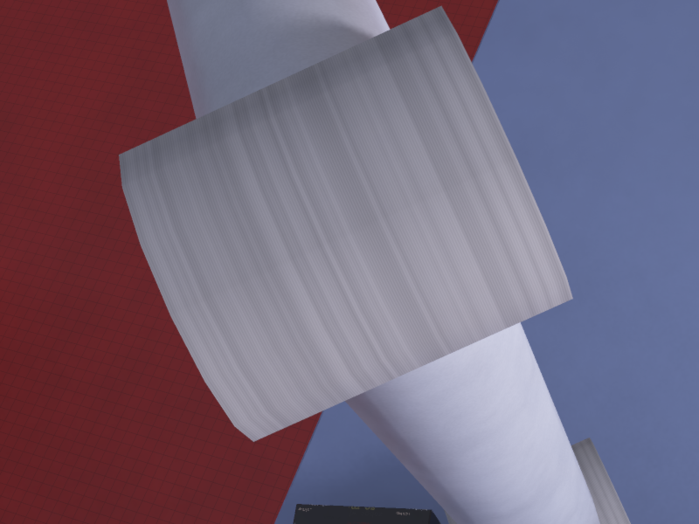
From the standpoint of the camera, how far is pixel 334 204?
355mm

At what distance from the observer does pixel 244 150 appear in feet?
1.193

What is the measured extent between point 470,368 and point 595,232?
678 mm

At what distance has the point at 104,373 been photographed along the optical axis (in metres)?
2.232

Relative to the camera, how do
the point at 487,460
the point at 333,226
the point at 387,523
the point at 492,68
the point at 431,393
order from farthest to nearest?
the point at 492,68 → the point at 387,523 → the point at 487,460 → the point at 431,393 → the point at 333,226

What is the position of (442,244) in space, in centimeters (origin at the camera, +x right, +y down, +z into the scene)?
(1.9, -0.4, 35.6)

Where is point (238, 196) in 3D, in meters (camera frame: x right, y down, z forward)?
(-0.023, -0.014, 0.358)

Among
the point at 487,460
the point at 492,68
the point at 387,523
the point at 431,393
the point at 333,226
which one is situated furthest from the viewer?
the point at 492,68

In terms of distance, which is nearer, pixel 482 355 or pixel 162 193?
pixel 162 193

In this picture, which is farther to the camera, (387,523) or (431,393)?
(387,523)

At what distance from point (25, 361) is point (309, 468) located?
1.266 meters

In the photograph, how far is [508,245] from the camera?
1.173ft

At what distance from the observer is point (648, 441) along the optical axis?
3.352 ft

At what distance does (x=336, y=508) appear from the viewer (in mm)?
1027

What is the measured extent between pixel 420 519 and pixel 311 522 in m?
0.067

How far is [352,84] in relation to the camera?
364 millimetres

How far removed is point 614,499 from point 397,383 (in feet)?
1.329

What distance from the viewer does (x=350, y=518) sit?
40.20 inches

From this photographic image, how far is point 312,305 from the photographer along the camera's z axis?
358 mm

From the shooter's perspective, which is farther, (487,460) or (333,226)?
(487,460)

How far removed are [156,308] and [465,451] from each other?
177.8 cm

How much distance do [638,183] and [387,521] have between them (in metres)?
0.278

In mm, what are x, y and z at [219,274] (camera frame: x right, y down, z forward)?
(-27, 3, 356)
